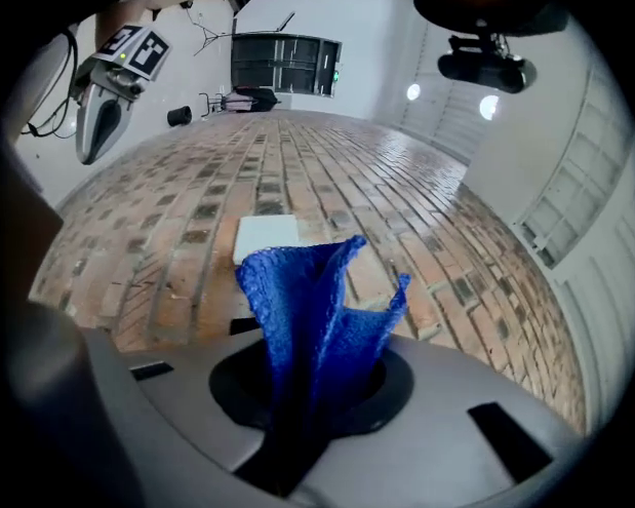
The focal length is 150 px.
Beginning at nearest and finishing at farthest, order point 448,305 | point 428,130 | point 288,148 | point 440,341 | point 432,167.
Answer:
point 440,341
point 448,305
point 288,148
point 432,167
point 428,130

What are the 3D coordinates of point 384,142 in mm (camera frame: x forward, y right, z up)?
(953, 504, 845)

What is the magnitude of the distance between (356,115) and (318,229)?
4.758 meters

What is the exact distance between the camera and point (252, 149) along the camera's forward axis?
49.2 cm

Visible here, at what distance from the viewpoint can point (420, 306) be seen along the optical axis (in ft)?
0.592

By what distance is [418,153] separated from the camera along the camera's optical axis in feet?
3.116

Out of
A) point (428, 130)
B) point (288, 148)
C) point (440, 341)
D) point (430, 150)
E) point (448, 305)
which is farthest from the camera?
point (428, 130)

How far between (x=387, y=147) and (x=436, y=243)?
90.5 cm

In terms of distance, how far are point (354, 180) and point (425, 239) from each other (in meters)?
0.242

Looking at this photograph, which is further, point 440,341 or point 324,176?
point 324,176

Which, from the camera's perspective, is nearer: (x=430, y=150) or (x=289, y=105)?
(x=430, y=150)

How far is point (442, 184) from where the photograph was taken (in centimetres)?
53.6

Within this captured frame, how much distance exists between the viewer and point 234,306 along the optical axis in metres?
0.155

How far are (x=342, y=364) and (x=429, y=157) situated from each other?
152.6 centimetres

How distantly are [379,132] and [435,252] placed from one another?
5.863 feet

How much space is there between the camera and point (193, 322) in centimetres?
13.4

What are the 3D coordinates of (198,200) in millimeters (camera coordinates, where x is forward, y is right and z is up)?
(265, -247, 108)

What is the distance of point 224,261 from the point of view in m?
0.188

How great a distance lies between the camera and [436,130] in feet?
7.629

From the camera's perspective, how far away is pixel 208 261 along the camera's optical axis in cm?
18.5

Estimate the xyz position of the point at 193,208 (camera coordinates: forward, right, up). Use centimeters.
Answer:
(24.7, -24.1, 8.5)

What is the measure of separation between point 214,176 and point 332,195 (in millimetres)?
313

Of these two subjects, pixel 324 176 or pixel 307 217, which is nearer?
pixel 307 217
